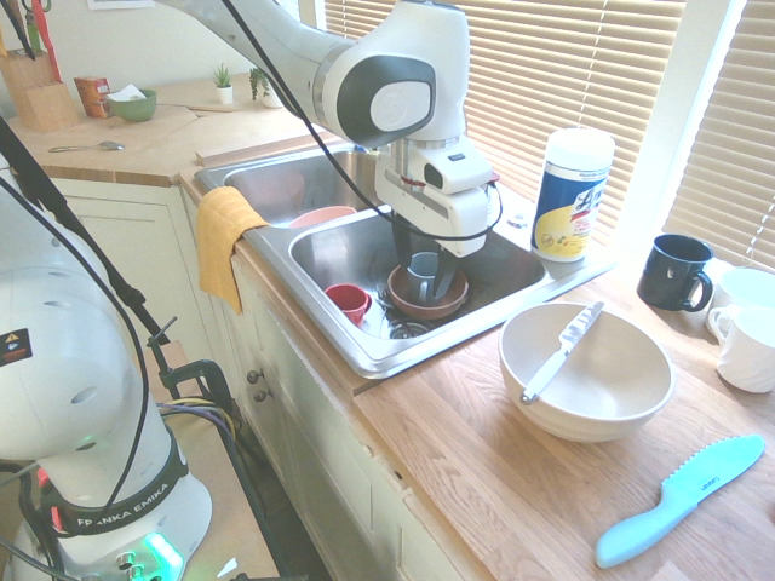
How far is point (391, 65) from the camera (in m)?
0.435
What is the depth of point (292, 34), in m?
0.488
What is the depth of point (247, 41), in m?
0.461
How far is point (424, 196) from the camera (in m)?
0.587
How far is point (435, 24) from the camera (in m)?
0.456
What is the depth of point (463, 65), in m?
0.491
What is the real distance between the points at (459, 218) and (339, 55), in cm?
20.5
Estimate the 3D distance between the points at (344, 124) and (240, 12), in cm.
13.8
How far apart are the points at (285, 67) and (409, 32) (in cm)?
13.7
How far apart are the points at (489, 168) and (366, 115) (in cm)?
16.0
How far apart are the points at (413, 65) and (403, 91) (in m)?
0.025
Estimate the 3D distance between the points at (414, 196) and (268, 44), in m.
0.236
